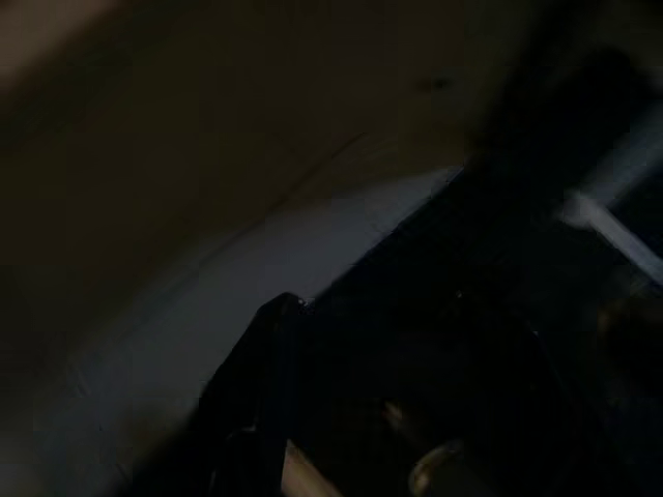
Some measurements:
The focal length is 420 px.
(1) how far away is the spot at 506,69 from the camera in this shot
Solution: Approx. 84.3 cm
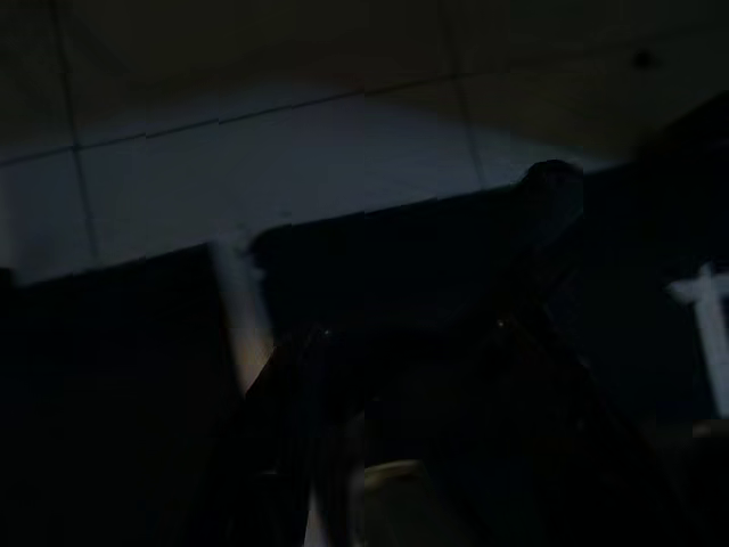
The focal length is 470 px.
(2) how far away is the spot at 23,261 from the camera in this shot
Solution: Approx. 67.4 cm
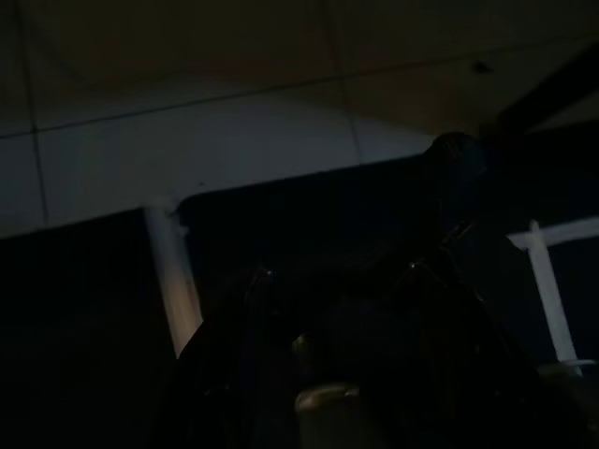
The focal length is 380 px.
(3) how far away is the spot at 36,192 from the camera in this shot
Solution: Approx. 69.5 cm
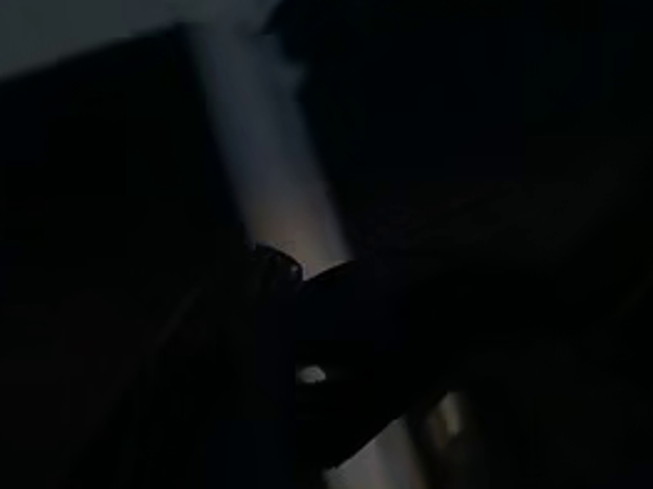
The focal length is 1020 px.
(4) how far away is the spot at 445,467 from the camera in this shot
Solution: Approx. 70.0 cm
